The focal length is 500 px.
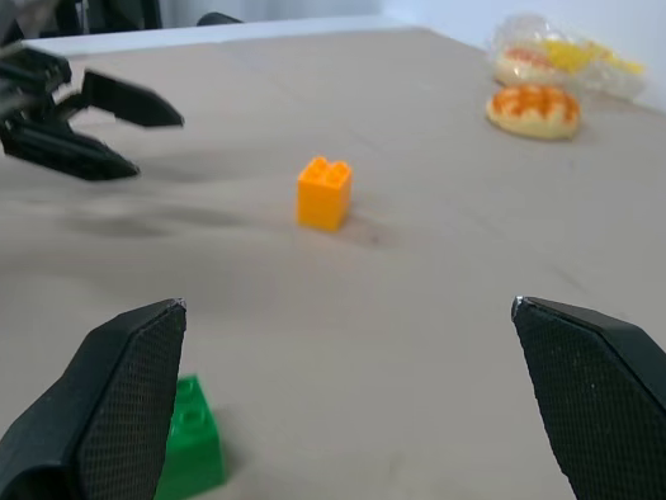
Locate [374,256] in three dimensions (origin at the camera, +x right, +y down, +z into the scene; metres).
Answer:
(0.027, 0.005, 0.328)

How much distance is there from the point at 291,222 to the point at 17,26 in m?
0.20

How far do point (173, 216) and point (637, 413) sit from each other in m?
0.32

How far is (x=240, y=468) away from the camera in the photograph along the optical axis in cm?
20.1

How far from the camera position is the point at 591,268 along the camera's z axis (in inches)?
13.06

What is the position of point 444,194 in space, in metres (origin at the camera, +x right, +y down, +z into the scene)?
(0.088, -0.044, 0.405)

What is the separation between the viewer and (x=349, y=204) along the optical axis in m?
0.38

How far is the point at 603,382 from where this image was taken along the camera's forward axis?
0.244 feet

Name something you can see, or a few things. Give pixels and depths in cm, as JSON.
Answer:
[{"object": "orange cube", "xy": [325, 192], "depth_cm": 33.4}, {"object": "green cube", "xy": [187, 424], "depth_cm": 17.5}]

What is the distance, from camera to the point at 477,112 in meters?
0.57

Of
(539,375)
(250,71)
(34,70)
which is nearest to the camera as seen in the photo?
(539,375)

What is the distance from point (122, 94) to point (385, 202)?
0.666 feet

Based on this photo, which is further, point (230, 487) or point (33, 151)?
point (33, 151)

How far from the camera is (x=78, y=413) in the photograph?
0.06 meters

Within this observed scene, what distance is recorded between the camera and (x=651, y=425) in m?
0.07

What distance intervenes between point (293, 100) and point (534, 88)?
0.26m

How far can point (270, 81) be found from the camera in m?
0.61

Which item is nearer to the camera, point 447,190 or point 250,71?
point 447,190
